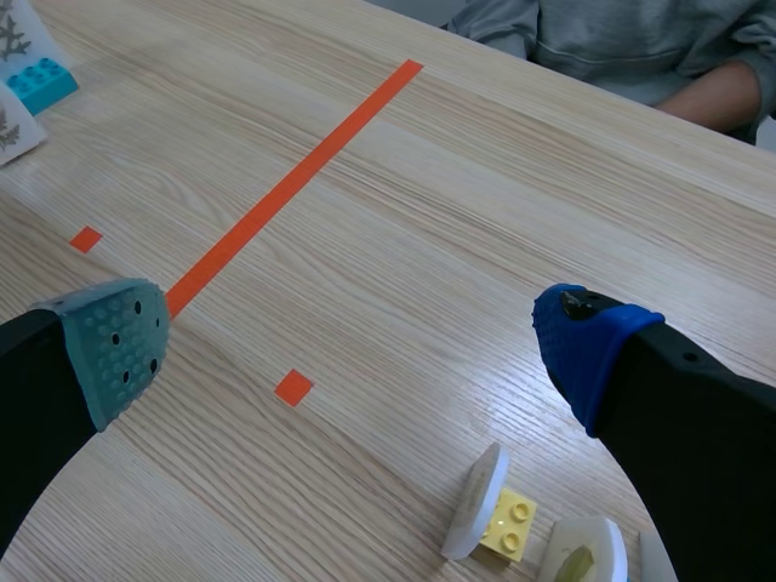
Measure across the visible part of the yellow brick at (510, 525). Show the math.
Actual size ≈ 3.3 cm
Endpoints: (498, 555), (522, 496)
Size in pixels = √((522 − 498)² + (555 − 496)²) = 64 px
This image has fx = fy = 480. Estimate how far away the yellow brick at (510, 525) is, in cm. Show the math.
Distance from the camera = focal length × actual size ÷ size in pixels = 480 × 3.3 ÷ 64 = 24.8 cm
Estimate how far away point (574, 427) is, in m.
0.300
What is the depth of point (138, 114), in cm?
44.6
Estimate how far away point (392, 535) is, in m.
0.272
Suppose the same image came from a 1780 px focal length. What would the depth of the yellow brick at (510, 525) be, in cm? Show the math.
Distance from the camera = focal length × actual size ÷ size in pixels = 1780 × 3.3 ÷ 64 = 91.8 cm
